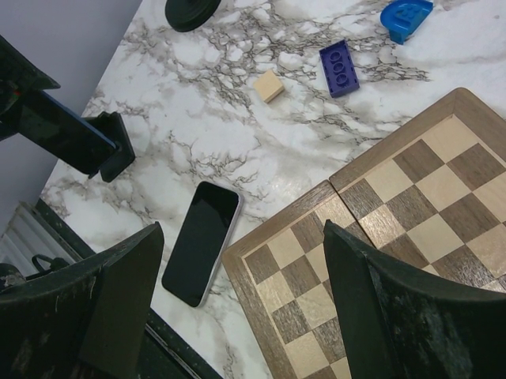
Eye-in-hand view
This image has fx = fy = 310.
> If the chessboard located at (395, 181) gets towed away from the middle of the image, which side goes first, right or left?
Right.
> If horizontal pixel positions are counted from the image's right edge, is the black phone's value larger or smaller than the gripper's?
Larger.
